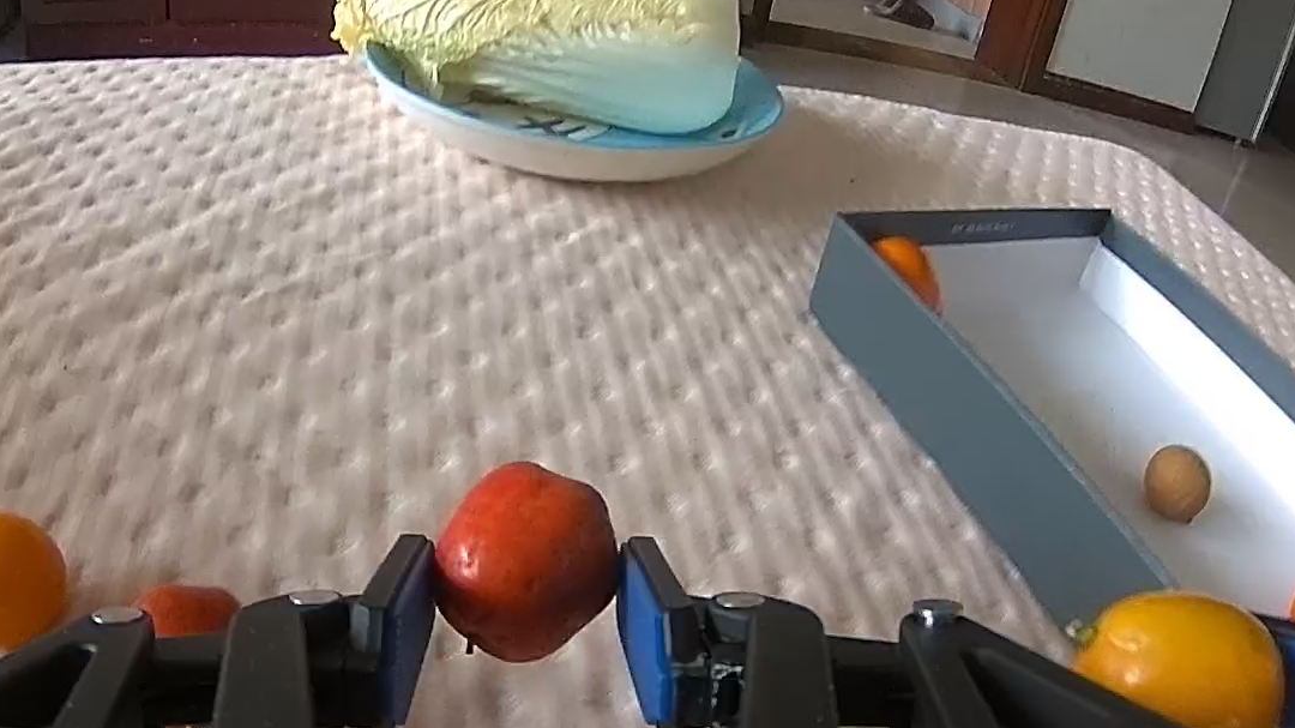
Question: Answer with the object that is smaller in real life, the pale napa cabbage or the glossy red apple-like fruit at pixel (528, 594).
Answer: the glossy red apple-like fruit

Question: Judging by depth from the camera, is the glossy red apple-like fruit at pixel (528, 594) farther or closer than the pale napa cabbage?
Answer: closer

Question: Is the glossy red apple-like fruit at pixel (528, 594) a place that the beige dimpled quilted cloth at pixel (196, 318) reaches by moving closer to the camera or farther from the camera?
Answer: closer

Question: To get the beige dimpled quilted cloth at pixel (196, 318) over to the glossy red apple-like fruit at pixel (528, 594), would it have to go right or left in the image?
Answer: right

Question: To bring the beige dimpled quilted cloth at pixel (196, 318) to the pale napa cabbage, is the motion to the right or to the left in the image?
Answer: right

Question: If the robot picked up the beige dimpled quilted cloth at pixel (196, 318) and carried it over to the pale napa cabbage, would it move up or down in the image?
Answer: up

